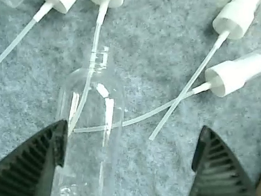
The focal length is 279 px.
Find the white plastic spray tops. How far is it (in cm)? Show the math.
Pixel: (235, 74)
Endpoints: (233, 60), (243, 84)
Apparent size = √((243 - 233)² + (84 - 60)²) = 26 px
True size ≈ 1.9 cm
Depth = focal length · true size / apparent size = 279 · 1.9 / 26 = 20.4 cm
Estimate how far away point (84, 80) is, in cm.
19.7
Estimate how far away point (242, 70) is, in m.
0.20
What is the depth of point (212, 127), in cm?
21.5
